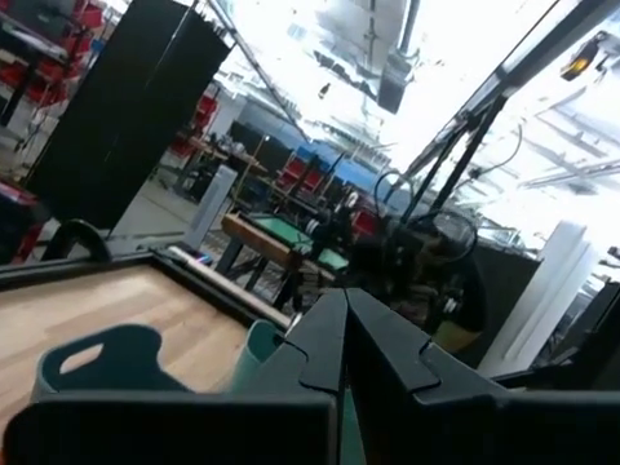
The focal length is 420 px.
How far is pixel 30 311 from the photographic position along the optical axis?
0.436 metres

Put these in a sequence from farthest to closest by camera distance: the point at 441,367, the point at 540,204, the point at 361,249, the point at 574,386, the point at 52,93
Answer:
the point at 540,204
the point at 52,93
the point at 574,386
the point at 361,249
the point at 441,367

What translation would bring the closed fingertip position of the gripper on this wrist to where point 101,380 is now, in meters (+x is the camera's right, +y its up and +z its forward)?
(-0.183, -0.102, 0.233)

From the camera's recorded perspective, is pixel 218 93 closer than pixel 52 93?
No

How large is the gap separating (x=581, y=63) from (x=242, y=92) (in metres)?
3.790

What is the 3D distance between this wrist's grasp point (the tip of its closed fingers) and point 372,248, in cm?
44.0

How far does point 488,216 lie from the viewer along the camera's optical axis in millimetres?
5183

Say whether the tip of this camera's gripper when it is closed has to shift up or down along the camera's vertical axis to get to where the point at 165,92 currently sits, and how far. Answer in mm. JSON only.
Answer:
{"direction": "up", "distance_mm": 1002}

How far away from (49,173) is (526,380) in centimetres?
306.8

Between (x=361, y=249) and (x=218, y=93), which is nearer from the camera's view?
(x=361, y=249)

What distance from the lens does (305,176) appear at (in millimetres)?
5263

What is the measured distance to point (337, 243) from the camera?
6.210ft

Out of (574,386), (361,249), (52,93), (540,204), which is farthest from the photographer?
(540,204)

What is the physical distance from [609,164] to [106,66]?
4.499 m

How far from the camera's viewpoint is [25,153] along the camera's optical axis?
3.750m

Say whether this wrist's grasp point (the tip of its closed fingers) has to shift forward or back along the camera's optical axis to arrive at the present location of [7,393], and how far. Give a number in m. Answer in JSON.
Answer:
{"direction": "forward", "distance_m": 0.216}

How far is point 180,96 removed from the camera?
3.080 metres

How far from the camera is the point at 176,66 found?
2.895 m

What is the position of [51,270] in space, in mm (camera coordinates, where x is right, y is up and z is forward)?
(-317, -47, 508)

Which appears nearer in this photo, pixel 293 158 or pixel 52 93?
pixel 52 93

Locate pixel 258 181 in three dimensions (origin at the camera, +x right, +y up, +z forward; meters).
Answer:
(-0.654, 0.653, 5.382)

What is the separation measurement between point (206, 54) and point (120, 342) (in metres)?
3.118

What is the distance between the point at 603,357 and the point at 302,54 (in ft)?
17.434

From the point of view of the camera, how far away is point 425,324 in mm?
518

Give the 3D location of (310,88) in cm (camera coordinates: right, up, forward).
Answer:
(0.9, 184.1, 535.8)

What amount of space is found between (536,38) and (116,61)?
2.518 meters

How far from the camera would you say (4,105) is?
3044mm
